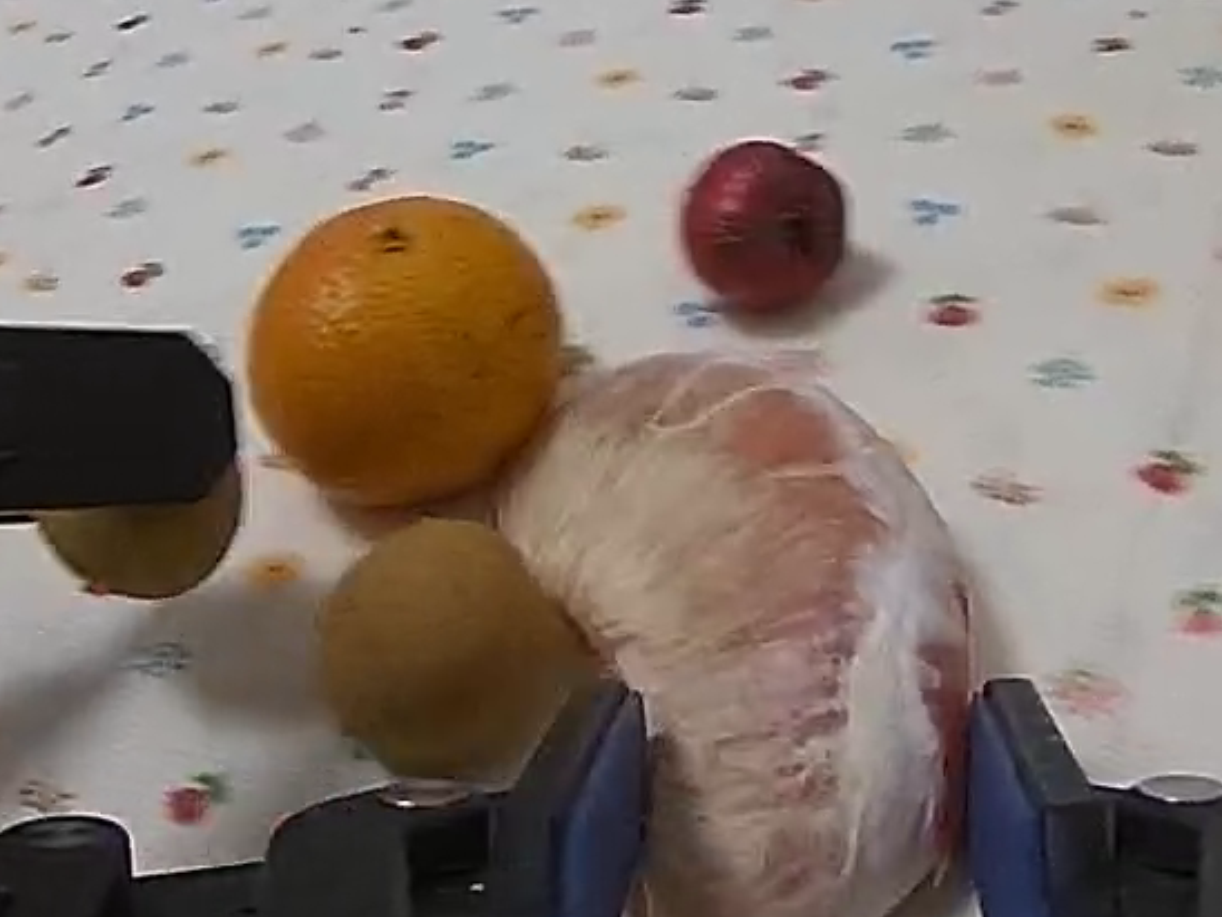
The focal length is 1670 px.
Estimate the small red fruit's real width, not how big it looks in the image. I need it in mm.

24 mm

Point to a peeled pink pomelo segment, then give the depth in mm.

772,592, 146 mm

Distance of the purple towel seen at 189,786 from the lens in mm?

This photo doesn't show any purple towel.

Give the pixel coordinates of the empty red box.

There isn't an empty red box in this view.

